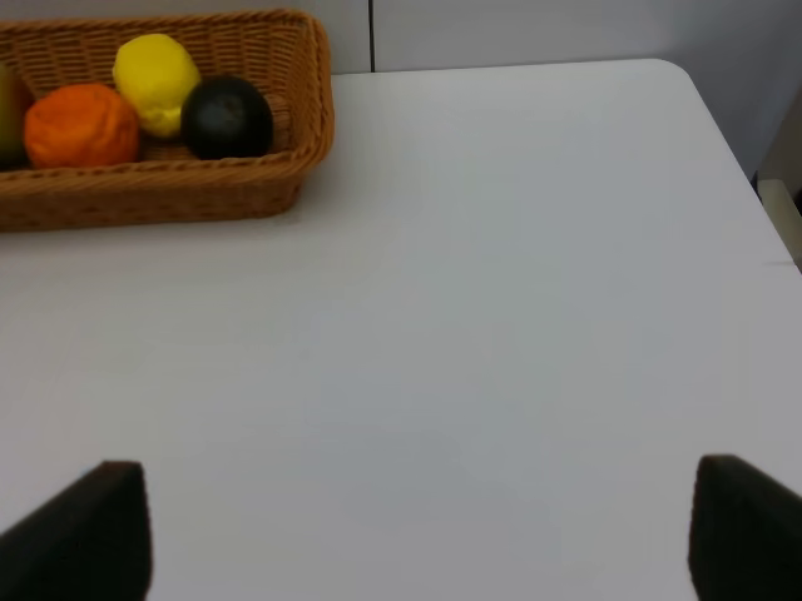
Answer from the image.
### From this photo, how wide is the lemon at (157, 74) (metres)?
Probably around 0.053 m.

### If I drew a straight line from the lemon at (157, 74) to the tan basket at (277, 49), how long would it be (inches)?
Around 4.3 in, point to point.

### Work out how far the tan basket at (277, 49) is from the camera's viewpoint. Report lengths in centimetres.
I'd estimate 60.1 cm.

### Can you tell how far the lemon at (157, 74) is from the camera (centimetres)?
53.1 cm from the camera.

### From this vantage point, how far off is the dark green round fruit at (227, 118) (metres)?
Around 0.512 m.

